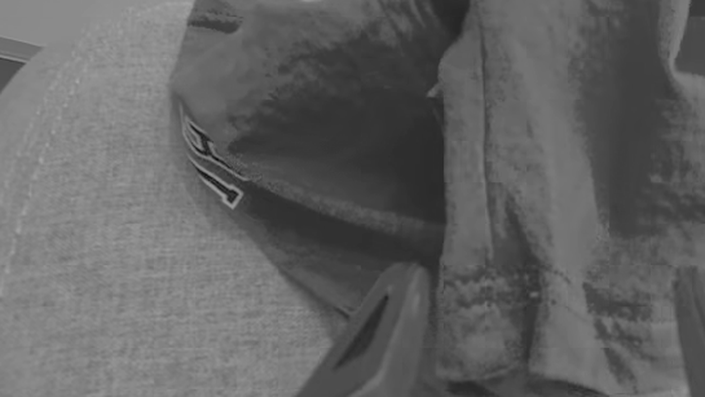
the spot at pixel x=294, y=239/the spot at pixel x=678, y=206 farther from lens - the spot at pixel x=294, y=239
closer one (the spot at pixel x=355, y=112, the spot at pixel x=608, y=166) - the spot at pixel x=608, y=166
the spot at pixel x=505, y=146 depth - 119mm
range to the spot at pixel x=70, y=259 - 189mm
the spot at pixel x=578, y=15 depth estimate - 128mm
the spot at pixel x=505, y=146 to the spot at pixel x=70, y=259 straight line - 125mm
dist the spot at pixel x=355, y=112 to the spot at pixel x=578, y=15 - 56mm
